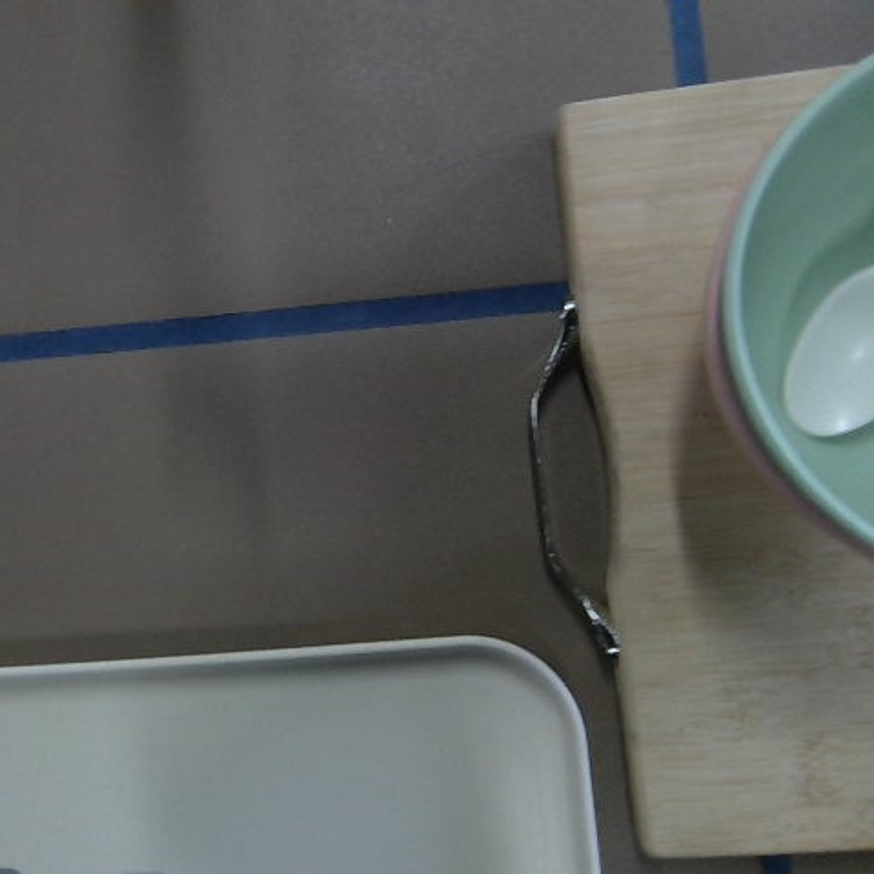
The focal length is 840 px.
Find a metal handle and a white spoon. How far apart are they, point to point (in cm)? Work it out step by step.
Metal handle: at (567, 345), depth ≈ 28.1 cm
White spoon: at (858, 363), depth ≈ 22.7 cm
Gap across the image ≈ 6.6 cm
Depth gap = 28.1 − 22.7 = 5.4 cm
Total distance = √(gap across the image² + depth gap²) = √(6.6² + 5.4²) = 8.5 cm
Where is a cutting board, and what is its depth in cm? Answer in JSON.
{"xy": [772, 672], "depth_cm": 25.5}
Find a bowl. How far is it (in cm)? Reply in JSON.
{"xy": [833, 204], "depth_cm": 22.7}
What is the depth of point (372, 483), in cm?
28.9
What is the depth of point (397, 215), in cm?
29.3
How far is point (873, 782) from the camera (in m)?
0.250
